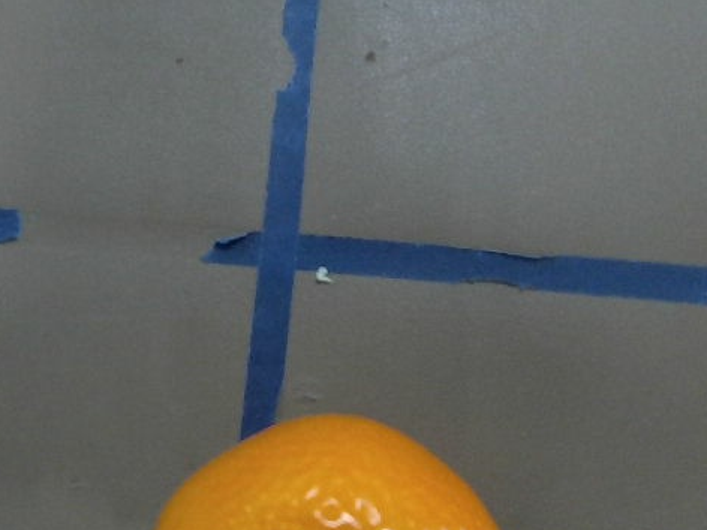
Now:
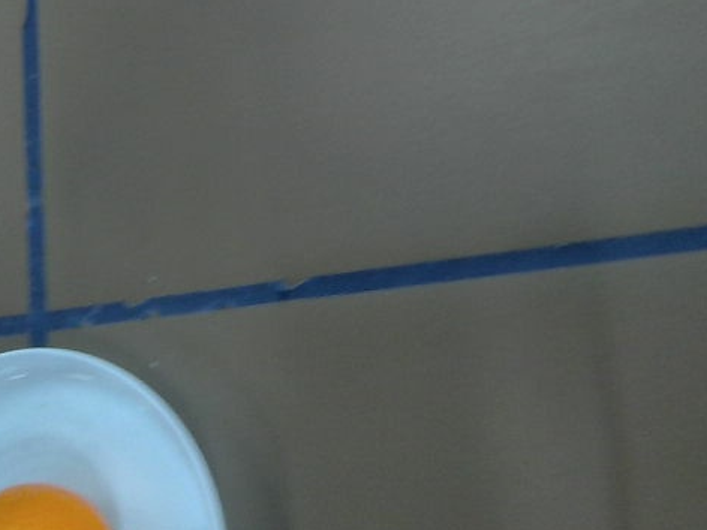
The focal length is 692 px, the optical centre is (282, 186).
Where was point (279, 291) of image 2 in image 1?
out of view
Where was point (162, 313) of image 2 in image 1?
out of view
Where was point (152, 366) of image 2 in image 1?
out of view
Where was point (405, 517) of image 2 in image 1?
out of view
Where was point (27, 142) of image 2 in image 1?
out of view
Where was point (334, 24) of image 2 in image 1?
out of view
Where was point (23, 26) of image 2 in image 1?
out of view
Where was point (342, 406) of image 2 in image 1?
out of view
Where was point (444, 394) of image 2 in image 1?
out of view
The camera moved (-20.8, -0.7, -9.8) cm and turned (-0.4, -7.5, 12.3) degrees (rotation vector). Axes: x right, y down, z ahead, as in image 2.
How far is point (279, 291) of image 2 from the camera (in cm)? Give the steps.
In image 1: out of view, so can't triangulate
Depth by eye: about 33.1 cm
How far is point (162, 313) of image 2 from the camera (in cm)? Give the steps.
In image 1: out of view, so can't triangulate
Depth by eye: about 34.1 cm
